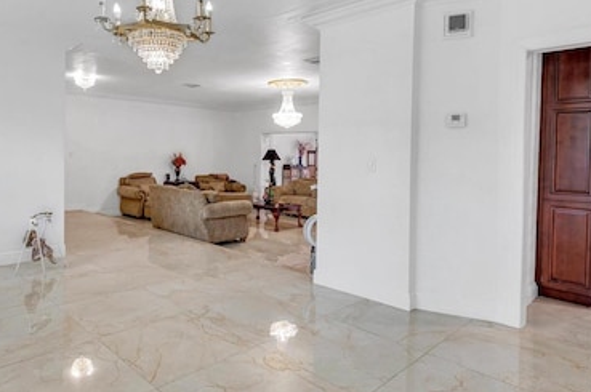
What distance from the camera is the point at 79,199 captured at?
8.77 metres

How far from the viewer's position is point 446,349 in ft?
10.4

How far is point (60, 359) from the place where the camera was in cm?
256

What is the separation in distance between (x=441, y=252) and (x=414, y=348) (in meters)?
0.95

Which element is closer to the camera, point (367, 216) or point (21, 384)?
point (21, 384)

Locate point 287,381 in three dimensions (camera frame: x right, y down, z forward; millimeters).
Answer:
(-71, 1039, 2559)

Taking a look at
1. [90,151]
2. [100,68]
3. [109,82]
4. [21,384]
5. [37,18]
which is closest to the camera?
[21,384]

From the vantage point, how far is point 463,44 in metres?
3.56

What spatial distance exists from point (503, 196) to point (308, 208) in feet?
16.6

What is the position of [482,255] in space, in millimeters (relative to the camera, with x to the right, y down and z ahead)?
(1397, 436, 3664)

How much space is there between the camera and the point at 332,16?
3.89 m

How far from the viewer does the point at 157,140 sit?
10.0 m

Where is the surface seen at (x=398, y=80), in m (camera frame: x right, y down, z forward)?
(0.81, -0.97, 3.68)

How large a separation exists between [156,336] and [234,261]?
2.19m

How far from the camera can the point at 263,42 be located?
4812mm

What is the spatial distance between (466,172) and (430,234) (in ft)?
1.91

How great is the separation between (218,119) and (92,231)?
18.4 feet

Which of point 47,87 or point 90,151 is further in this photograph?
point 90,151

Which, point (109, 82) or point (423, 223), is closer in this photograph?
point (423, 223)

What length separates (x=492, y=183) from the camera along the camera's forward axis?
11.7 ft

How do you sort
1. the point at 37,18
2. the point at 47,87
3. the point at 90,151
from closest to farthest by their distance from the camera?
1. the point at 37,18
2. the point at 47,87
3. the point at 90,151

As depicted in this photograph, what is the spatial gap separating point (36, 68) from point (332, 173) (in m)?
3.50

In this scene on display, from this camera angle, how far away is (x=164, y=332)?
306 centimetres
